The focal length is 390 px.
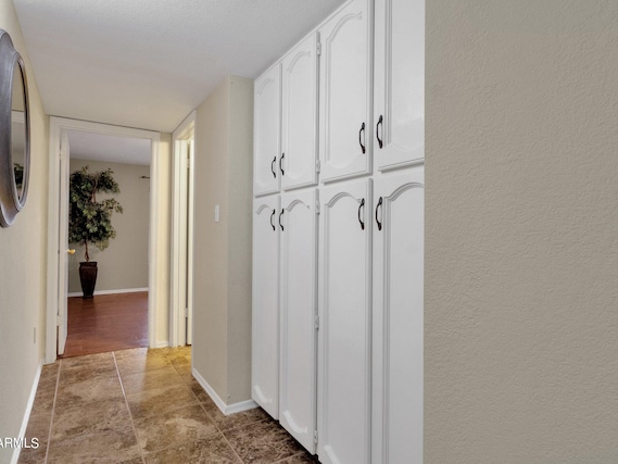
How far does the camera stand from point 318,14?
5.83 ft

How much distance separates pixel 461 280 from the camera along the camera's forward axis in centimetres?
85

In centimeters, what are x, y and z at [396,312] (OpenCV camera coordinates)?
(32, 29, 140)

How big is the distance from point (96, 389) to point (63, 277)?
126cm

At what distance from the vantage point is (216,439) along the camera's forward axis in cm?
209

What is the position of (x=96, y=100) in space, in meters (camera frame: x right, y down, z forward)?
(-1.61, -0.99, 2.93)

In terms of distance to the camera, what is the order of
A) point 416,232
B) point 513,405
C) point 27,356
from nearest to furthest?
point 513,405, point 416,232, point 27,356

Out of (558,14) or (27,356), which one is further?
(27,356)

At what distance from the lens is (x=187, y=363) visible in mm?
3288

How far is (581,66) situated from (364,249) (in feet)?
3.19

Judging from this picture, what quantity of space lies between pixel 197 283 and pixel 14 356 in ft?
4.08

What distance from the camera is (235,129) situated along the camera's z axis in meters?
2.43

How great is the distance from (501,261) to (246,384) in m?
2.06

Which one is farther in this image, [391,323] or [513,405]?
[391,323]

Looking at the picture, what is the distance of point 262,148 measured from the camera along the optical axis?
2.37 metres

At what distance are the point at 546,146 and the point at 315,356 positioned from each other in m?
1.43

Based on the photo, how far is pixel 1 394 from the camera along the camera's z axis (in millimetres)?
1545

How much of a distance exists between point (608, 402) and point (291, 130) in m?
1.74

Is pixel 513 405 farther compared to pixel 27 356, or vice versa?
pixel 27 356

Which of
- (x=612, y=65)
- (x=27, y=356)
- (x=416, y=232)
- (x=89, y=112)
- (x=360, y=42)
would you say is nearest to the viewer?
(x=612, y=65)

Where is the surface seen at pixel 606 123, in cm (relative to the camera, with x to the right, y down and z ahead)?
(48, -18, 63)

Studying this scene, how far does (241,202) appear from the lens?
244cm

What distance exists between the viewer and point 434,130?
35.9 inches
